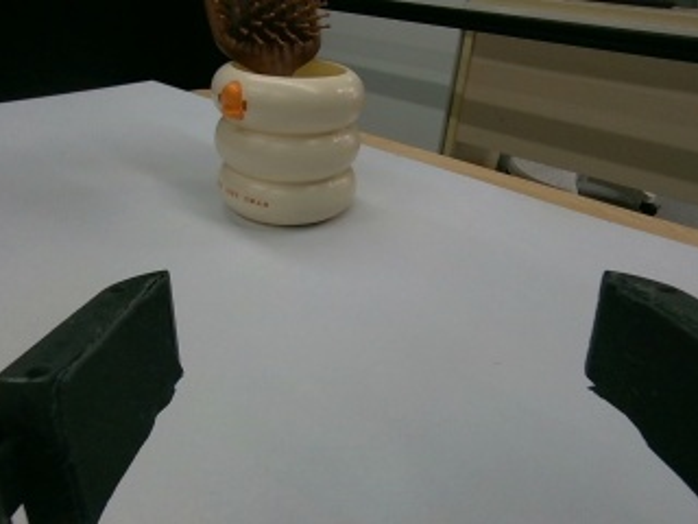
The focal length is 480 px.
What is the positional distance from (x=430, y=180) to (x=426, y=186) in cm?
1.8

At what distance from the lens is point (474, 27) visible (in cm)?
107.6

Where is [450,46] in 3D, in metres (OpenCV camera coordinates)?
(0.301, -0.638, 1.409)

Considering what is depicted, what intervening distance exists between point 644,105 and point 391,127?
0.741 m

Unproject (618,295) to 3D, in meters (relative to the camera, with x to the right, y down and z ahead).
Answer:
(0.049, 0.006, 0.087)

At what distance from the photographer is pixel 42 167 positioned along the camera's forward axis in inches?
15.20

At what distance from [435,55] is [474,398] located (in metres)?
1.430

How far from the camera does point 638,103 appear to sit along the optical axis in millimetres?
1215

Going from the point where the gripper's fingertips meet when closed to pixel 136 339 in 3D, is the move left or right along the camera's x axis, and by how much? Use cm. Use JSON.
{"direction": "left", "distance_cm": 4.1}

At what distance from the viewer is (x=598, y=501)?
0.571 feet

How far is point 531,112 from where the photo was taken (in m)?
1.380

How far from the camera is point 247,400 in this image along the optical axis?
200 millimetres

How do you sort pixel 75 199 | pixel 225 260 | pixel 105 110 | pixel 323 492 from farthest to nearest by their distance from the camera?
pixel 105 110 → pixel 75 199 → pixel 225 260 → pixel 323 492

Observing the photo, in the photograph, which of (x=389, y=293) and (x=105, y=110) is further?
(x=105, y=110)

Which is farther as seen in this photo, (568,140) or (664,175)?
(568,140)

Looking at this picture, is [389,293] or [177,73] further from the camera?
[177,73]

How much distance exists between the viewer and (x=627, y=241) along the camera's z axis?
35.8 cm

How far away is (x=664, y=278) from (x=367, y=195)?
0.217m

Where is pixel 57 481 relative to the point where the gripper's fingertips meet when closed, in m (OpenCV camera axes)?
(-0.044, 0.022, -0.052)

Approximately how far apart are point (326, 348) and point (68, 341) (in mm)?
171

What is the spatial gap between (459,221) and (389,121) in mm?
1344

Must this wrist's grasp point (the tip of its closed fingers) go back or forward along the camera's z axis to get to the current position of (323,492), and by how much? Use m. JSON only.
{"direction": "forward", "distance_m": 0.055}

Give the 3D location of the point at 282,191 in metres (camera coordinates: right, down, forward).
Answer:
(-0.044, -0.047, 0.313)

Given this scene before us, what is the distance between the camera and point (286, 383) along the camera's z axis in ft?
0.689

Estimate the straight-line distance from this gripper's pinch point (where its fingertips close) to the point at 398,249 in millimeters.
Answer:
208

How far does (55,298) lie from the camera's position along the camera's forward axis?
0.245 meters

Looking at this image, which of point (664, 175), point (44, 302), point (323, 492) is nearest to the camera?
point (323, 492)
